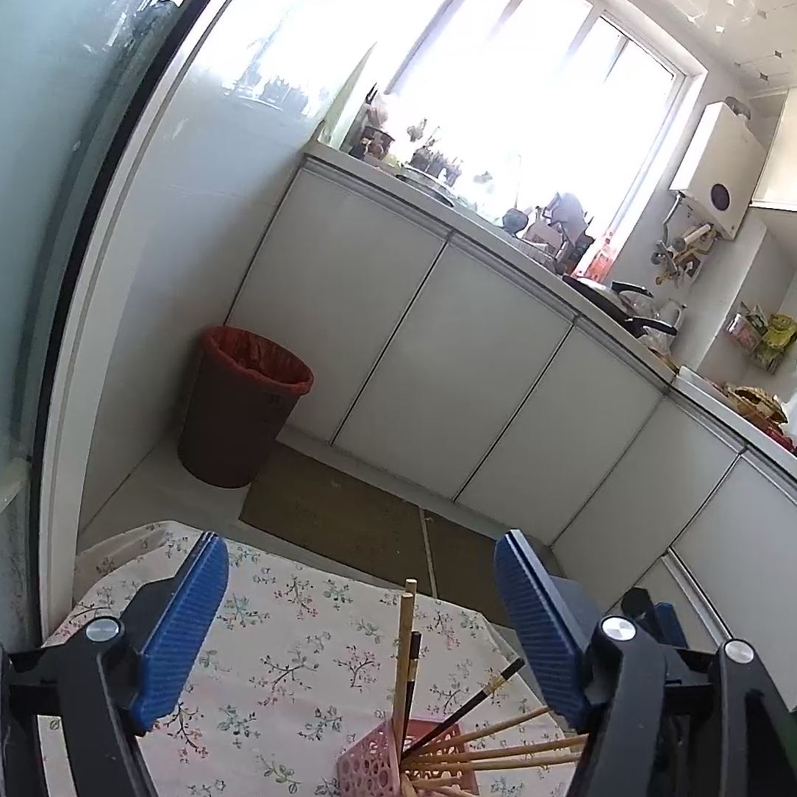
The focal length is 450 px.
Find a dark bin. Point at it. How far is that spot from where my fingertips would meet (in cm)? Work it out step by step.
Where the fingertips would meet: at (365, 543), depth ≈ 13.1 cm
Dark bin: at (248, 386), depth ≈ 87.5 cm
Ahead = object depth − fingertip depth = 87.5 − 13.1 = 74.4 cm
Right of the fingertips ≈ -23.1 cm
Down from the fingertips ≈ -11.1 cm
Total distance = √(ahead² + right² + down²) = √(74.4² + (-23.1)² + (-11.1)²) = 78.7 cm
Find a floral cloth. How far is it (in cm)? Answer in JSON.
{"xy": [293, 671], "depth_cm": 40.5}
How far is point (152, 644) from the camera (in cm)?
7.0
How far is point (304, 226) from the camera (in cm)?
101.6
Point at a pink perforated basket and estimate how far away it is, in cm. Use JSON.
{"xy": [367, 767], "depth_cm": 29.3}
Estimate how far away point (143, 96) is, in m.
0.145
